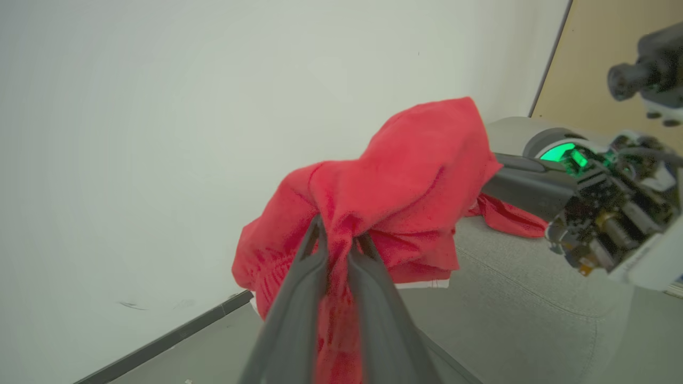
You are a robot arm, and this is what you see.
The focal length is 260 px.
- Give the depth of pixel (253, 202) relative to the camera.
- Approx. 23.2 inches
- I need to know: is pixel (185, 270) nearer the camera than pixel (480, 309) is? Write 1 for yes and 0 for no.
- 0
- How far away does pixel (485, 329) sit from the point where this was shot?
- Approx. 16.3 inches
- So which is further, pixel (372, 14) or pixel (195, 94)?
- Pixel (372, 14)
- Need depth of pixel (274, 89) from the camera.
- Approx. 20.1 inches
